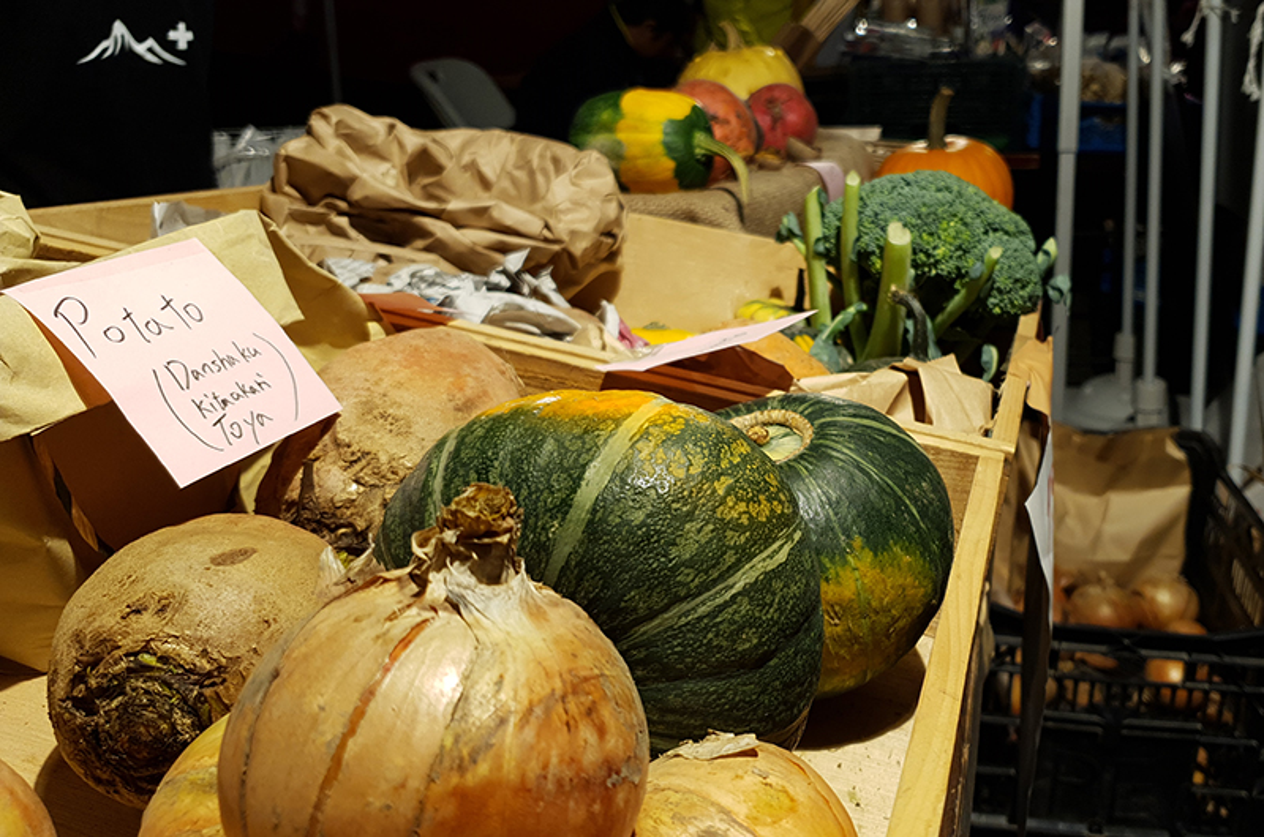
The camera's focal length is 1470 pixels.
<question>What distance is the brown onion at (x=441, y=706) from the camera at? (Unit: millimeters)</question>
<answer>367 millimeters or so.</answer>
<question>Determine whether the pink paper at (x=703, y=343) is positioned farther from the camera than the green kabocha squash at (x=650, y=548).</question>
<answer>Yes</answer>
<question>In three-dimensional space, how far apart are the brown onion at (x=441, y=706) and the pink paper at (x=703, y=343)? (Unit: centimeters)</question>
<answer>34.0 centimeters</answer>
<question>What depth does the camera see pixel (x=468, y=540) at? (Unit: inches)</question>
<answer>Depth: 14.7 inches.</answer>
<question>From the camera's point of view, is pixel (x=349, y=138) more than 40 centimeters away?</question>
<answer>Yes</answer>
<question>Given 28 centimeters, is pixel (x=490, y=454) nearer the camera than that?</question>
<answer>No</answer>
